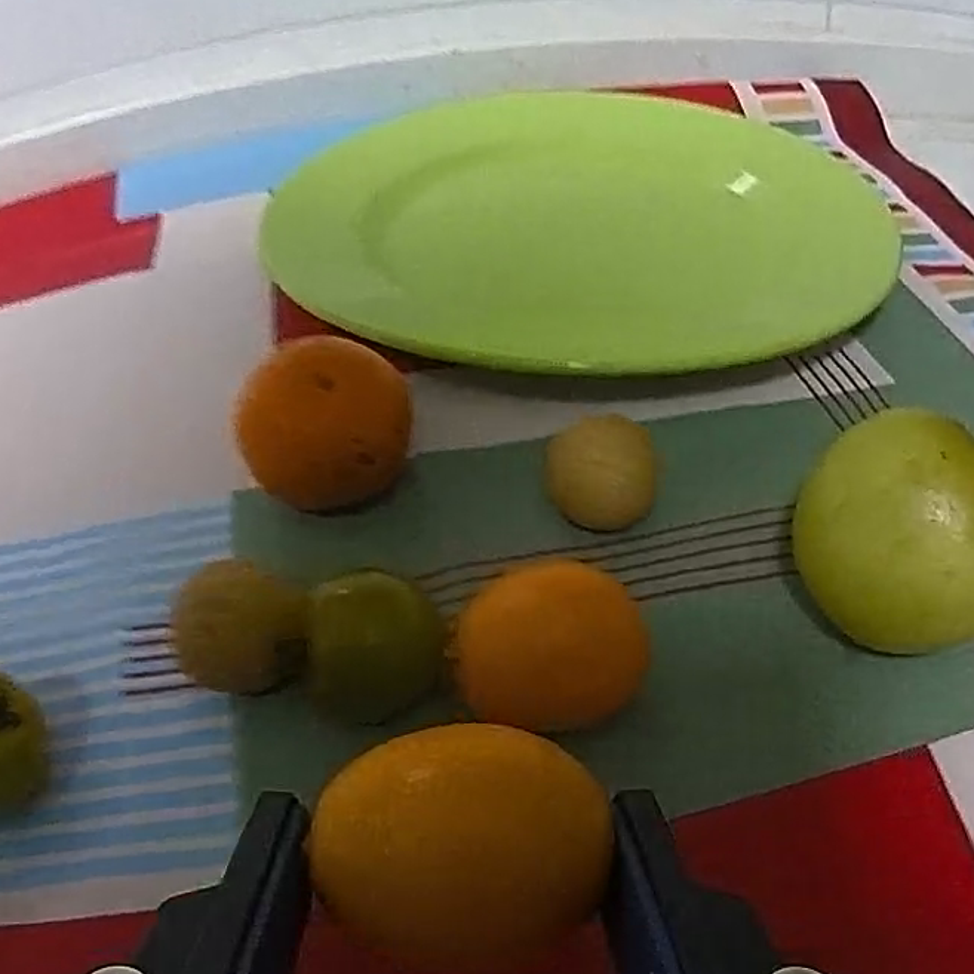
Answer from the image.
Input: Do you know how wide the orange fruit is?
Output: 3.7 centimetres.
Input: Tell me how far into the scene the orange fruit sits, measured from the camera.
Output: 10.2 centimetres.
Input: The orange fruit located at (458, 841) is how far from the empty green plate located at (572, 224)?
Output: 25.9 centimetres.
